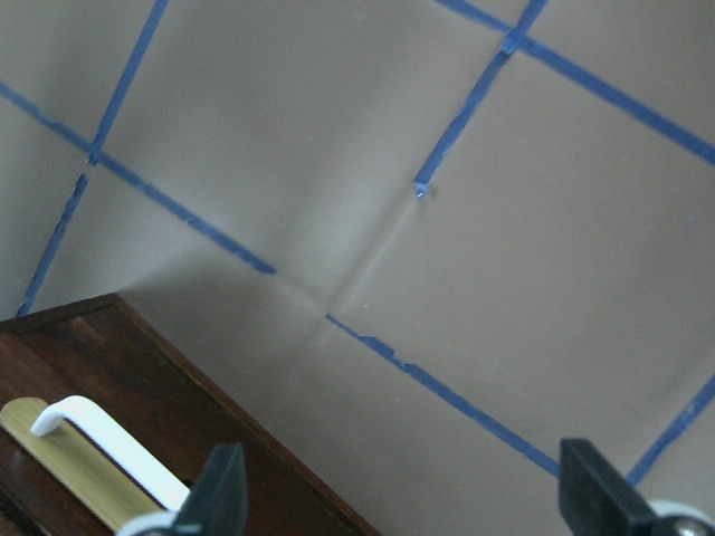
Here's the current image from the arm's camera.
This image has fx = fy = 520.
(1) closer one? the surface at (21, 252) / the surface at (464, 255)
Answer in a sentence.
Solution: Comparing how far the surface at (21, 252) and the surface at (464, 255) are from the camera, the nearer is the surface at (464, 255).
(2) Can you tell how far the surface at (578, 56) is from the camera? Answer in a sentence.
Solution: From the lens, the surface at (578, 56) is about 34.0 cm away.
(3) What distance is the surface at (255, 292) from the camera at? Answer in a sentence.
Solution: Seen from the camera, the surface at (255, 292) lies at a depth of 41.5 cm.
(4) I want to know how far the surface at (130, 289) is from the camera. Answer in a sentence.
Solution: From where the picture was taken, the surface at (130, 289) is about 44.1 cm away.
